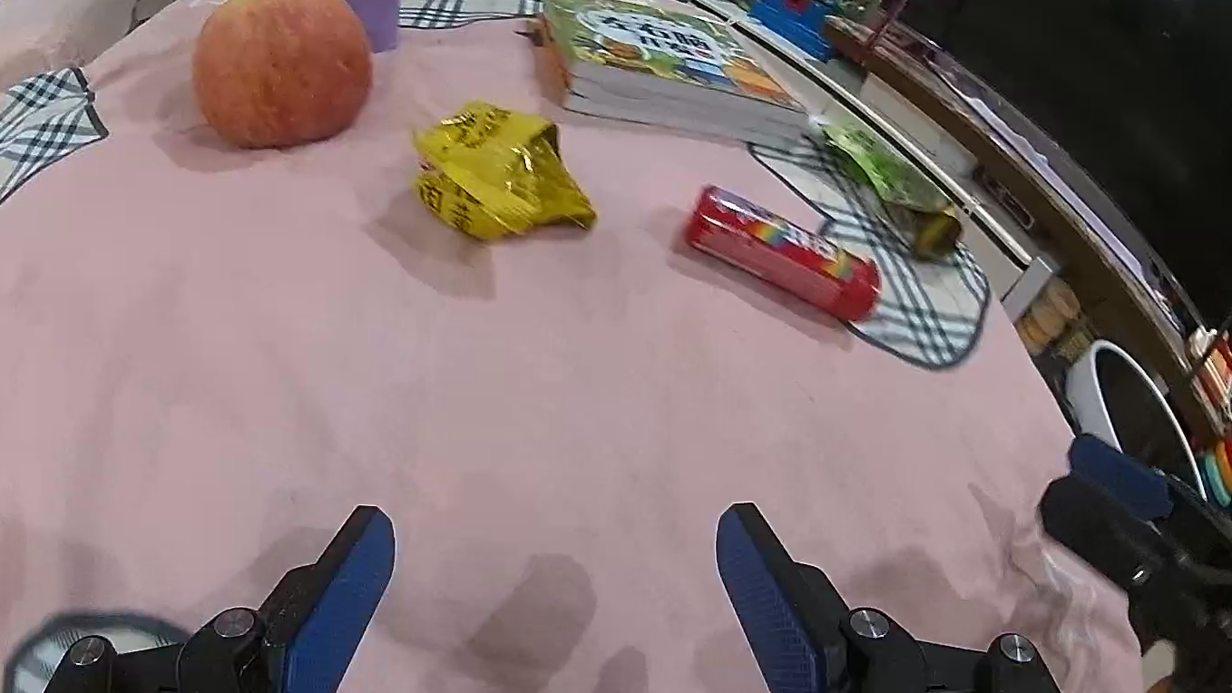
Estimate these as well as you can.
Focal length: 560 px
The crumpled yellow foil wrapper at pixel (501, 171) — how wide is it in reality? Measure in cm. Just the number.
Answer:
6.0
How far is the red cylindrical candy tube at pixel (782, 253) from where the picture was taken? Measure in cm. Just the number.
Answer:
22.3
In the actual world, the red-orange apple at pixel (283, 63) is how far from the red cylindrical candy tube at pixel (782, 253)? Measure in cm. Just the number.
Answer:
23.8
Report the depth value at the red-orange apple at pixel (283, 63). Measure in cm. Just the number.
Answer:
20.6
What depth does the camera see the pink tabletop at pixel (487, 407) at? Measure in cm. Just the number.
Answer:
17.4
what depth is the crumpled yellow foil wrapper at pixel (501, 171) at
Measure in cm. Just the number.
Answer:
19.4
